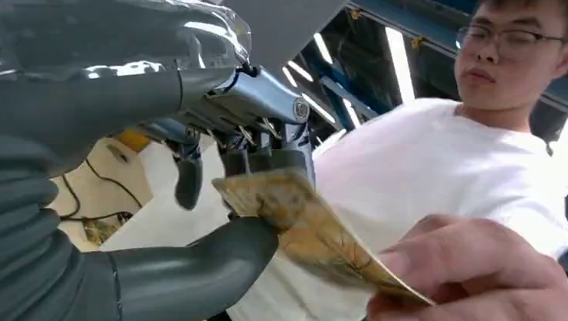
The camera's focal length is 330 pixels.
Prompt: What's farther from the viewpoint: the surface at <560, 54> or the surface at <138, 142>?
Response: the surface at <138, 142>

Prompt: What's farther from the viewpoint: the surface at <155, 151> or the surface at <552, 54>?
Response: the surface at <155, 151>

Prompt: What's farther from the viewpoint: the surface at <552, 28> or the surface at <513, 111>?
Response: the surface at <513, 111>

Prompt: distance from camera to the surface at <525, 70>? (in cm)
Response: 51.4 centimeters

